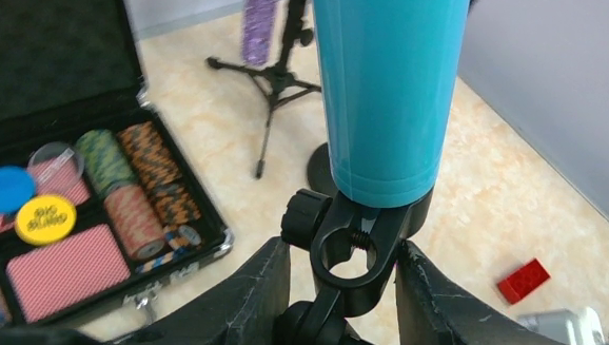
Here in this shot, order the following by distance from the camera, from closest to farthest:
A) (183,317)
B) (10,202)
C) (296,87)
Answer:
(183,317)
(10,202)
(296,87)

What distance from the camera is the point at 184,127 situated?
58.7cm

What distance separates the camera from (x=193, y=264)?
1.487 feet

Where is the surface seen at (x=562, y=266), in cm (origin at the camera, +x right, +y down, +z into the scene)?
(35.3, 12.8, 59.0)

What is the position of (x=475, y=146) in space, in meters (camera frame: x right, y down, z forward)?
(0.262, -0.040, 0.680)

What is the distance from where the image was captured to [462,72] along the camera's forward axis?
0.78m

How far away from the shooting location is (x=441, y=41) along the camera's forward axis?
89 millimetres

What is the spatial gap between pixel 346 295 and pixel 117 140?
1.513 ft

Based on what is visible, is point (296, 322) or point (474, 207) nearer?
point (296, 322)

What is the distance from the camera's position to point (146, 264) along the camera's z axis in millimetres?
437

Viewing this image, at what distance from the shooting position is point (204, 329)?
0.08m

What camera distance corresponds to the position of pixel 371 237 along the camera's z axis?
12.5cm

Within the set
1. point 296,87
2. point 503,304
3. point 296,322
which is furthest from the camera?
point 296,87

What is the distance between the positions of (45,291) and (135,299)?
80mm

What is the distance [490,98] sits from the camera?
2.487ft

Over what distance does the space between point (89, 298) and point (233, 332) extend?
1.280 ft

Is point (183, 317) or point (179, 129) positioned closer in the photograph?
point (183, 317)

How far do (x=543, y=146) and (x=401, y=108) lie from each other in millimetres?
728

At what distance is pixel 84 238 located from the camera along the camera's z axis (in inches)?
18.10

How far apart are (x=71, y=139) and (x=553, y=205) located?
641 mm

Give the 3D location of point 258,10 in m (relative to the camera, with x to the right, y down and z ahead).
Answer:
(-0.053, -0.190, 0.550)

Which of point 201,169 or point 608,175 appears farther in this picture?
point 608,175

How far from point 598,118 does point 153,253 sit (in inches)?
26.23
